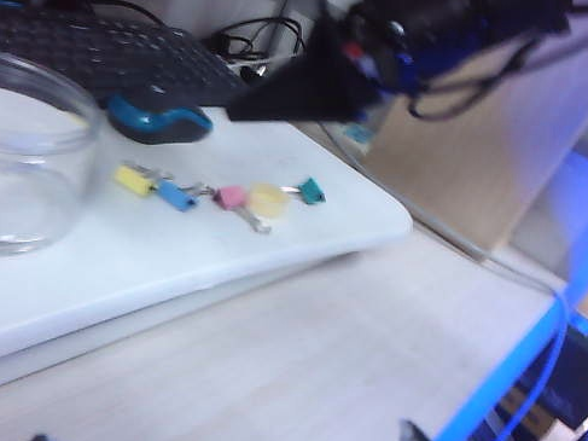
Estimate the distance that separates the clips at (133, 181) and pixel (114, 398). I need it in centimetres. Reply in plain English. The actual distance between the clips at (133, 181) and pixel (114, 398) is close to 14 centimeters.
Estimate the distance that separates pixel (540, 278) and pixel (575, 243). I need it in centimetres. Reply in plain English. The actual distance between pixel (540, 278) and pixel (575, 243) is close to 6 centimeters.
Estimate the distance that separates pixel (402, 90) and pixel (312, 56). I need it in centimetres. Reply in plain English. The actual distance between pixel (402, 90) and pixel (312, 56) is close to 5 centimeters.
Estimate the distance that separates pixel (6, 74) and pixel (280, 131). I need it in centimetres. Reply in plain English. The actual distance between pixel (6, 74) and pixel (280, 131) is close to 32 centimeters.
